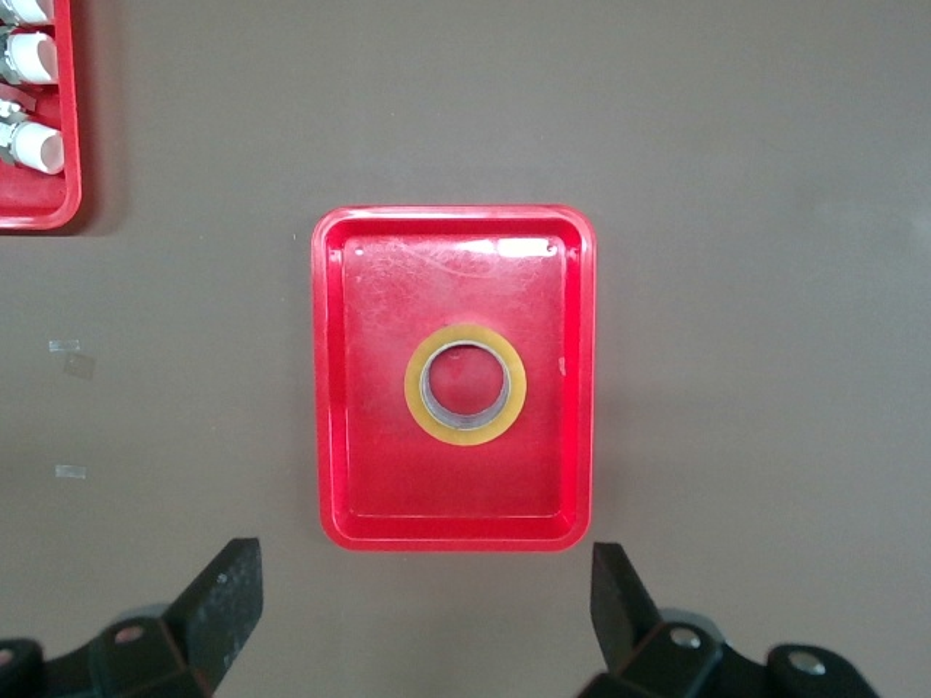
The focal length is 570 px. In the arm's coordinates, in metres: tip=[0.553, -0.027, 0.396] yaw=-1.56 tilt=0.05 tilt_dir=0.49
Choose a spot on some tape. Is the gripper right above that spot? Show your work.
Tape: pixel (460, 429)
Going straight down, the gripper lands at: (464, 382)
Offset right in the image ≈ -0.003 m
Offset up in the image ≈ -0.037 m
Image right, in the arm's axes = (cos(yaw), sin(yaw)) = (cos(-1.56), sin(-1.56)) = (0.011, -1.000)
Image up, in the arm's axes = (-sin(yaw), cos(yaw)) = (1.000, 0.011)
Move = offset right × image right + offset up × image up = -0.003 × (0.011, -1.000) + (-0.037) × (1.000, 0.011) = (-0.037, 0.003) m
Goal = tip + move = (0.553, -0.027) + (-0.037, 0.003) = (0.516, -0.024) m
Length of the move = √((-0.037)² + 0.003²) = 0.037 m
Lined up (within 0.02 m)? 0.037 ≥ 0.02, so no
